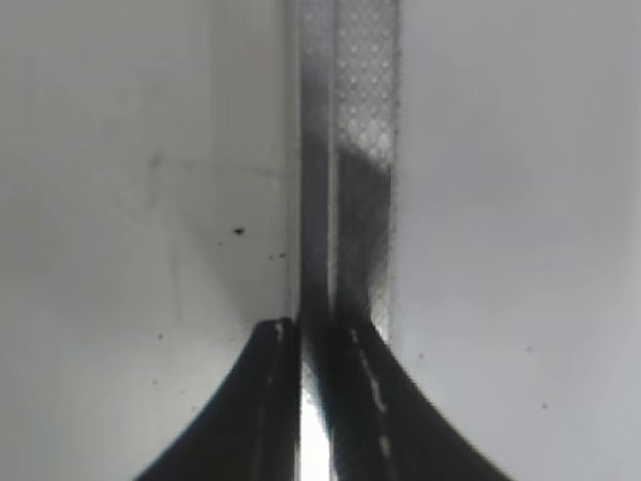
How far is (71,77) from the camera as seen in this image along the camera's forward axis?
0.10 metres

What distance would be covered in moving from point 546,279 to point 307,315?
4.2 centimetres

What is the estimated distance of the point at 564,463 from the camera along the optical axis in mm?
136

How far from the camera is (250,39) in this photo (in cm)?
10.5

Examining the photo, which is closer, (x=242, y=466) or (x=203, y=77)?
(x=242, y=466)

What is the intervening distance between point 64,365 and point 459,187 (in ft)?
0.24

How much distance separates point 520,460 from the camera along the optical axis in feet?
0.44

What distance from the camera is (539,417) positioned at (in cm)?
13.3

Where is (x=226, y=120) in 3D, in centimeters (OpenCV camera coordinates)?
(-1.5, -1.9, 10.8)

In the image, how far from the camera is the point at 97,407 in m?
0.12

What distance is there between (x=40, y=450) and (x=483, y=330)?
0.261 ft

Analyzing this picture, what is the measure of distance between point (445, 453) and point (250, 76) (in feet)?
0.20

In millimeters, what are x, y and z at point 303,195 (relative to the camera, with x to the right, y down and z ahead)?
(-3, -7, 113)

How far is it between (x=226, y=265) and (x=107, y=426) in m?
0.04

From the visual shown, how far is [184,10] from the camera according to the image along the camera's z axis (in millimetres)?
102

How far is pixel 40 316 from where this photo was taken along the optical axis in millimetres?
115

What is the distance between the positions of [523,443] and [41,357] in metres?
0.09

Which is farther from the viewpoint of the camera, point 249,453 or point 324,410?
point 324,410

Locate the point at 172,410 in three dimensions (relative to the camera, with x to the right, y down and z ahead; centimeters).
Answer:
(-2.6, 2.9, 12.3)

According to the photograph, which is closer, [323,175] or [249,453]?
[249,453]

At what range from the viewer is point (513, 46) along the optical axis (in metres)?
0.11
